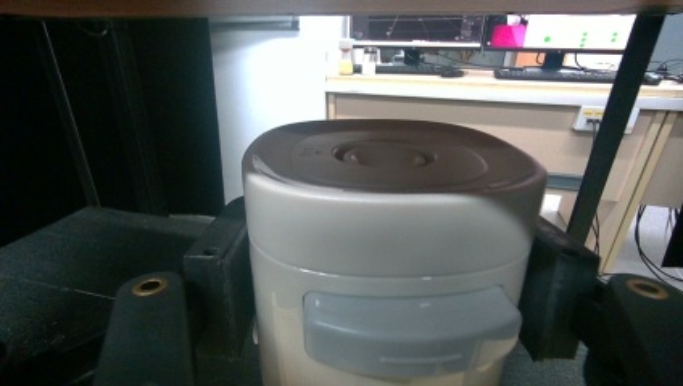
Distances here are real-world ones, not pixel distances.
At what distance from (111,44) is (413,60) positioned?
1205 mm

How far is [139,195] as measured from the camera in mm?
1419

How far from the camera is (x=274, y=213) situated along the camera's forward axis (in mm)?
66

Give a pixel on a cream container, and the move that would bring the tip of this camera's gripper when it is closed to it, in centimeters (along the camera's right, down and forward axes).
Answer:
[387, 209], offset (-0.1, -0.5, -5.1)

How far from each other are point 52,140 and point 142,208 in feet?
1.367

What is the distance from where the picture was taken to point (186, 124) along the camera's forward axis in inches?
55.95

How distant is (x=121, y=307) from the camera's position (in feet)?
0.202

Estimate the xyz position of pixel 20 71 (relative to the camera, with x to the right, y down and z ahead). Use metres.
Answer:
(-1.117, -0.429, 1.215)

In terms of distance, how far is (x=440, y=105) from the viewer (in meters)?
1.349

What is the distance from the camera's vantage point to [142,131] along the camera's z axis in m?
1.364

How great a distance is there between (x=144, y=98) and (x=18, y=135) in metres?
0.430

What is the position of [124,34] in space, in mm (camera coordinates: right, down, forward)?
(-776, -576, 1251)

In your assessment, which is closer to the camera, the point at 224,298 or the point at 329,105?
the point at 224,298

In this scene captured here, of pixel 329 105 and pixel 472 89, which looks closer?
pixel 472 89

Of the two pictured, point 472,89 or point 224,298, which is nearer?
point 224,298

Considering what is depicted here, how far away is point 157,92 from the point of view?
1.377 metres

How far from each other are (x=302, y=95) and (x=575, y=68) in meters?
1.187

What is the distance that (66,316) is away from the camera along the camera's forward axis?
20.4cm
